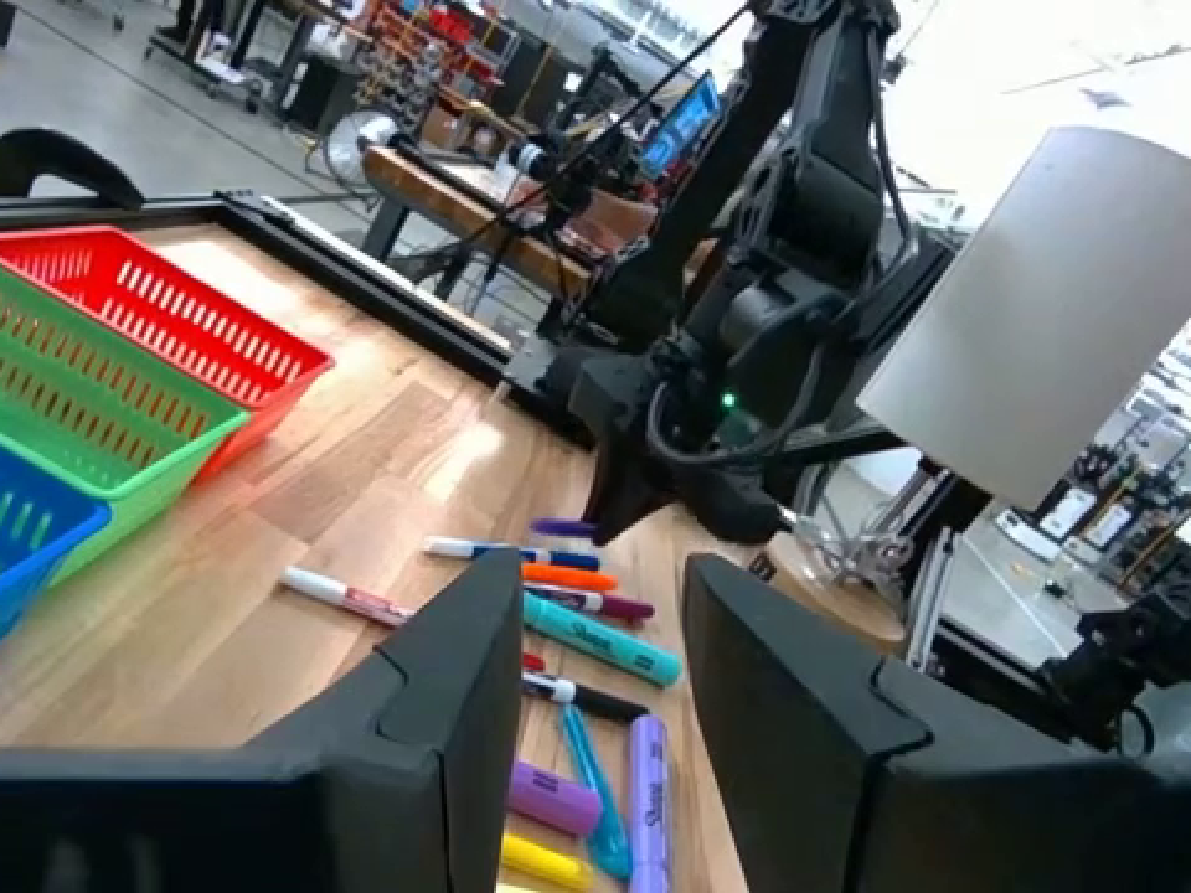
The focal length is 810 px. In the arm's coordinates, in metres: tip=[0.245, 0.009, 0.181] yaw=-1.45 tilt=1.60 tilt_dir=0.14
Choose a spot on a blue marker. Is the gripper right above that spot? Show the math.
Blue marker: at (606, 842)
Going straight down, the gripper lands: below the picture
Error right in the picture ≈ 0.115 m
Error up in the picture ≈ 0.163 m
Picture right, in the arm's axes = (cos(yaw), sin(yaw)) = (cos(-1.45), sin(-1.45)) = (0.121, -0.993)
Picture up, in the arm's axes = (-sin(yaw), cos(yaw)) = (0.993, 0.121)
Move = error right × picture right + error up × picture up = 0.115 × (0.121, -0.993) + 0.163 × (0.993, 0.121) = (0.176, -0.094) m
Goal = tip + move = (0.245, 0.009) + (0.176, -0.094) = (0.421, -0.085) m
Length of the move = √(0.176² + (-0.094)²) = 0.200 m
Lined up (within 0.02 m)? 0.200 ≥ 0.02, so no
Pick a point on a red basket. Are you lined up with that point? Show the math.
Red basket: at (83, 261)
Going straight down, the gripper lands: below the picture
Error right in the picture ≈ -0.240 m
Error up in the picture ≈ 0.356 m
Picture right, in the arm's axes = (cos(yaw), sin(yaw)) = (cos(-1.45), sin(-1.45)) = (0.121, -0.993)
Picture up, in the arm's axes = (-sin(yaw), cos(yaw)) = (0.993, 0.121)
Move = error right × picture right + error up × picture up = -0.240 × (0.121, -0.993) + 0.356 × (0.993, 0.121) = (0.324, 0.281) m
Goal = tip + move = (0.245, 0.009) + (0.324, 0.281) = (0.569, 0.290) m
Length of the move = √(0.324² + 0.281²) = 0.429 m
Lined up (within 0.02 m)? 0.429 ≥ 0.02, so no
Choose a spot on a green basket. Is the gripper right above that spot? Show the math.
Green basket: at (23, 368)
Going straight down, the gripper lands: below the picture
Error right in the picture ≈ -0.203 m
Error up in the picture ≈ 0.259 m
Picture right, in the arm's axes = (cos(yaw), sin(yaw)) = (cos(-1.45), sin(-1.45)) = (0.121, -0.993)
Picture up, in the arm's axes = (-sin(yaw), cos(yaw)) = (0.993, 0.121)
Move = error right × picture right + error up × picture up = -0.203 × (0.121, -0.993) + 0.259 × (0.993, 0.121) = (0.233, 0.233) m
Goal = tip + move = (0.245, 0.009) + (0.233, 0.233) = (0.478, 0.242) m
Length of the move = √(0.233² + 0.233²) = 0.330 m
Lined up (within 0.02 m)? 0.330 ≥ 0.02, so no
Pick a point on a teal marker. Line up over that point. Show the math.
Teal marker: at (552, 621)
Going straight down, the gripper lands: below the picture
Error right in the picture ≈ 0.082 m
Error up in the picture ≈ 0.296 m
Picture right, in the arm's axes = (cos(yaw), sin(yaw)) = (cos(-1.45), sin(-1.45)) = (0.121, -0.993)
Picture up, in the arm's axes = (-sin(yaw), cos(yaw)) = (0.993, 0.121)
Move = error right × picture right + error up × picture up = 0.082 × (0.121, -0.993) + 0.296 × (0.993, 0.121) = (0.304, -0.046) m
Goal = tip + move = (0.245, 0.009) + (0.304, -0.046) = (0.549, -0.037) m
Length of the move = √(0.304² + (-0.046)²) = 0.307 m
Lined up before the move (within 0.02 m)? 0.307 ≥ 0.02, so no
